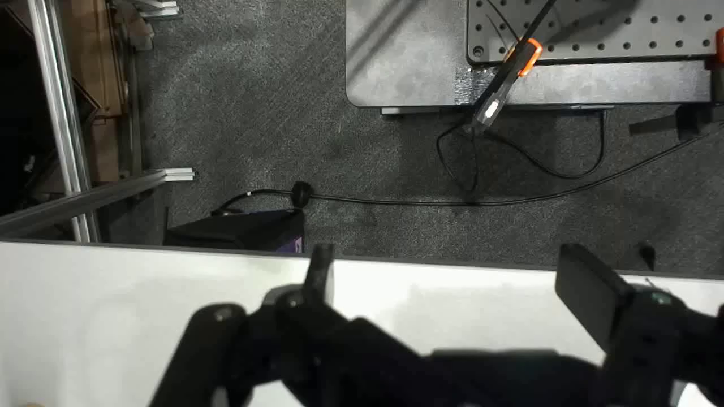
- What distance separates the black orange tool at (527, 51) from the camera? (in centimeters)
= 44
